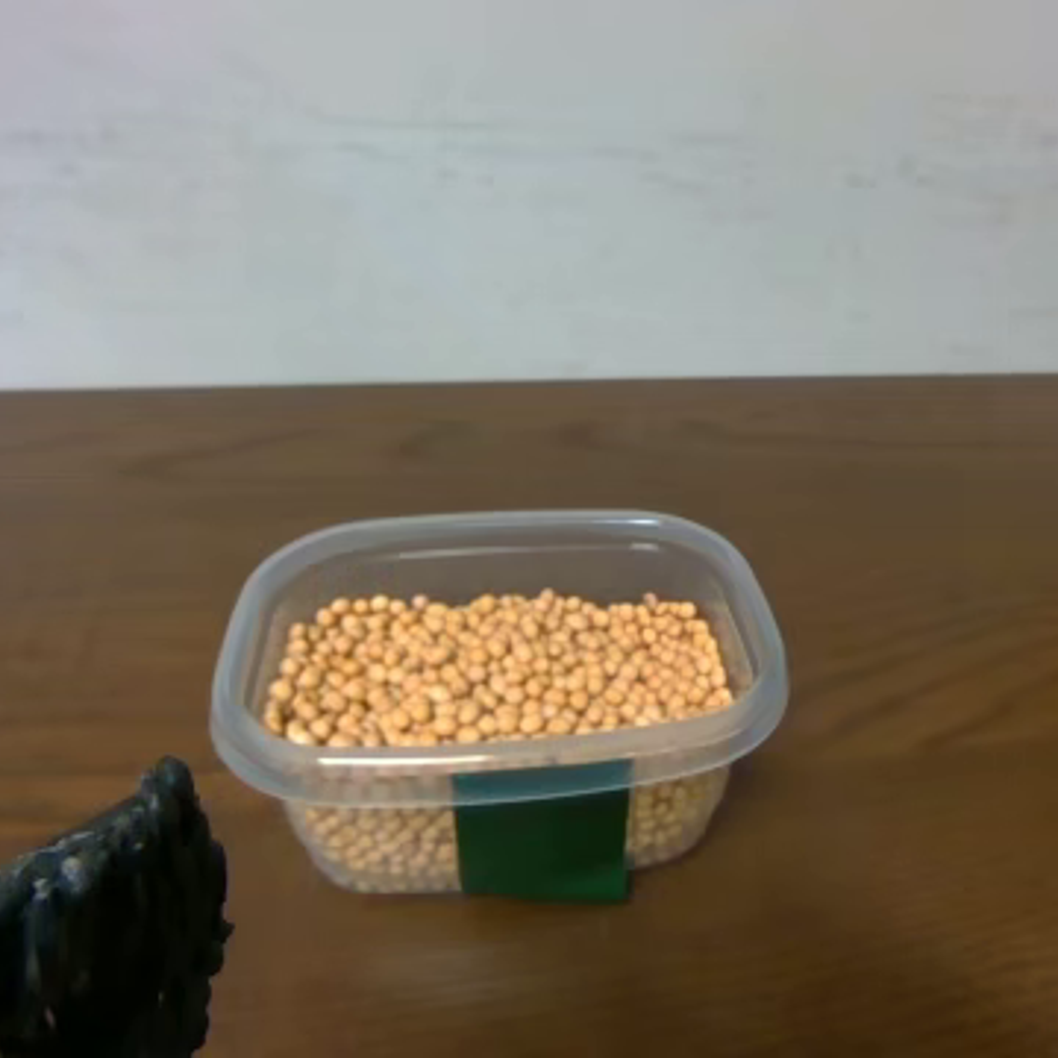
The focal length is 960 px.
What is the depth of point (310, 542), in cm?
30.7
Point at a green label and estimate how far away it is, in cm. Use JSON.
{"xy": [542, 847], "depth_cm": 26.2}
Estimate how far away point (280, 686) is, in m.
0.27
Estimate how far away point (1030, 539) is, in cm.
47.4
